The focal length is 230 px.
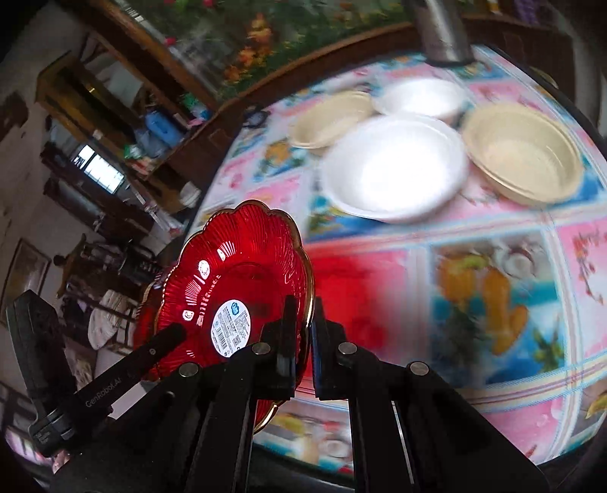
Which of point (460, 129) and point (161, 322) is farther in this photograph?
point (460, 129)

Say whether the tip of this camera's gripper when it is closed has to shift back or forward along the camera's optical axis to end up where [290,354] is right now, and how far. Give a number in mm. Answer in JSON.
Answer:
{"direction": "back", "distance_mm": 54}

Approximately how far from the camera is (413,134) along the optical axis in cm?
21.8

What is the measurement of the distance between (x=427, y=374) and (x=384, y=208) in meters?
0.198

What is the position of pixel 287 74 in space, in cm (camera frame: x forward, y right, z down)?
(102.8, -7.3, -95.7)

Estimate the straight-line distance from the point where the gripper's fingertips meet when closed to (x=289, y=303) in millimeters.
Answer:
24

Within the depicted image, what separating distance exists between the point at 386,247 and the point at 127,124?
2.437 metres

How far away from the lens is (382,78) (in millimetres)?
387

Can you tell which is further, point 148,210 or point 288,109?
point 148,210

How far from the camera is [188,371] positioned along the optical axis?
66 mm

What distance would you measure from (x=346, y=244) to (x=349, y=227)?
0.021 meters

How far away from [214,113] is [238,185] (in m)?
1.207

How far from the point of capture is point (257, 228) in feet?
0.551

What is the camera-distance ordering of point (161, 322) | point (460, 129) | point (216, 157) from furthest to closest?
1. point (216, 157)
2. point (460, 129)
3. point (161, 322)

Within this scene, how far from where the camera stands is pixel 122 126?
58.04 inches

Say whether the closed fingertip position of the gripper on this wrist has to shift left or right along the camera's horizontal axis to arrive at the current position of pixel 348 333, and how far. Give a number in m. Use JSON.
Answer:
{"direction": "right", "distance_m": 0.041}

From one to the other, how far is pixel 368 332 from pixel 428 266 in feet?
0.255

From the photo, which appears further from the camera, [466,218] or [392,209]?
[392,209]

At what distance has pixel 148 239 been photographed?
8.901 ft

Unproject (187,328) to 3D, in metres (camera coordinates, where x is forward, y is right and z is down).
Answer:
(0.180, -0.100, 0.071)

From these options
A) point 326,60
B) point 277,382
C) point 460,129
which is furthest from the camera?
point 326,60

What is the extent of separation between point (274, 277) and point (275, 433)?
0.508ft

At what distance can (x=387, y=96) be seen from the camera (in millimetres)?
272

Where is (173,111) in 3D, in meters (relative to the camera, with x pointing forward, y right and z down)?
(1.261, -0.891, -0.961)

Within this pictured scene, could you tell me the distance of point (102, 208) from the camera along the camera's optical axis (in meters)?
2.610

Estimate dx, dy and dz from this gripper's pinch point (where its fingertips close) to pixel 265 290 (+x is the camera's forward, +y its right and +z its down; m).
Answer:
(0.024, -0.025, -0.008)

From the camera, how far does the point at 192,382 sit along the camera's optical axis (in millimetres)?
61
